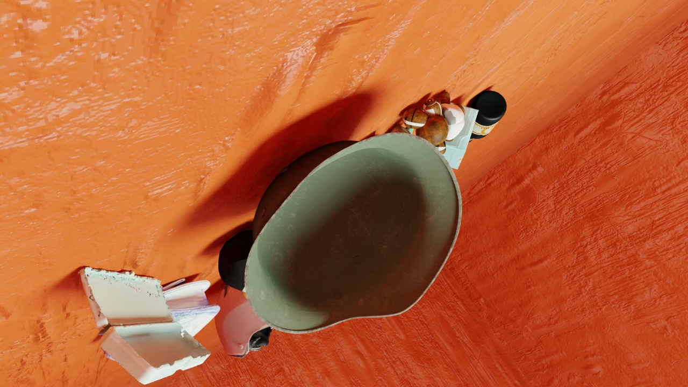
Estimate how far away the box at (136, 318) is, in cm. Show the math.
Endpoints: (87, 267), (165, 377)
Actual size ≈ 15.6 cm
Size in pixels = √((165 − 87)² + (377 − 267)²) = 135 px
Focal length ≈ 490 px
Distance from the camera = focal length × actual size ÷ size in pixels = 490 × 15.6 ÷ 135 = 56.6 cm
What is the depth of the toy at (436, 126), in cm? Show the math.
Endpoints: (447, 92), (411, 134)
Actual size ≈ 8.1 cm
Size in pixels = √((447 − 411)² + (134 − 92)²) = 55 px
Distance from the camera = focal length × actual size ÷ size in pixels = 490 × 8.1 ÷ 55 = 72.2 cm
